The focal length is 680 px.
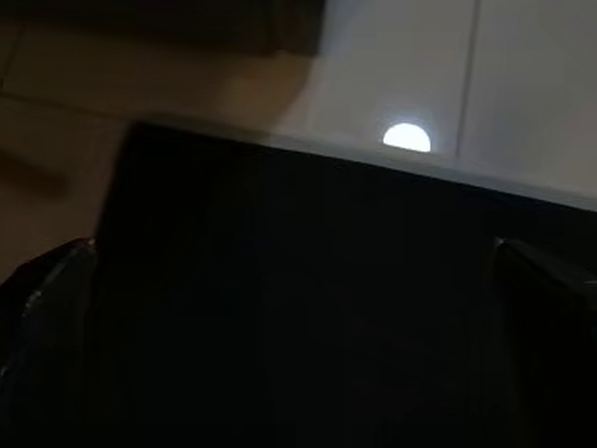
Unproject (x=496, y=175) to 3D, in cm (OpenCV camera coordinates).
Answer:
(24.4, -6.2, 85.0)

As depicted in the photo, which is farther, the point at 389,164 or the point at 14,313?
the point at 389,164

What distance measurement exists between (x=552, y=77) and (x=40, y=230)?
687mm

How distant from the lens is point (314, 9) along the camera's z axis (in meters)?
0.739

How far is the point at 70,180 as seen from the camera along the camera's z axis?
0.828 meters

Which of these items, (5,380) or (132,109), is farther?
(132,109)

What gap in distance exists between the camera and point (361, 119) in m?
0.864

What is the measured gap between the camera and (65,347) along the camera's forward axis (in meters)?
0.098

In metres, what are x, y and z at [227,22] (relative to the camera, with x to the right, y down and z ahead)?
(-0.087, -0.247, 0.798)

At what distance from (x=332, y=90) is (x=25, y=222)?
1.399 ft

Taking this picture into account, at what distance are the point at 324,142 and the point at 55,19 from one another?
39.7 centimetres

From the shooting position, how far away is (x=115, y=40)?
0.880 m

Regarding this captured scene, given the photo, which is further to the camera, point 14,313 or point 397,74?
point 397,74

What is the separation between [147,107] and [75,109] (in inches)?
3.74

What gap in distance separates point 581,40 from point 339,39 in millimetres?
323

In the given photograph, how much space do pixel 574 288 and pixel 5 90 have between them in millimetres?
896

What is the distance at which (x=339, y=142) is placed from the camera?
855 millimetres

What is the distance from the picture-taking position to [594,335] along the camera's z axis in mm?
84

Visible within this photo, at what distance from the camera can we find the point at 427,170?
848mm

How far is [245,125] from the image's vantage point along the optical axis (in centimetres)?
85.7

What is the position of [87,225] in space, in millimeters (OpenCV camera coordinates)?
(-262, 1, 814)
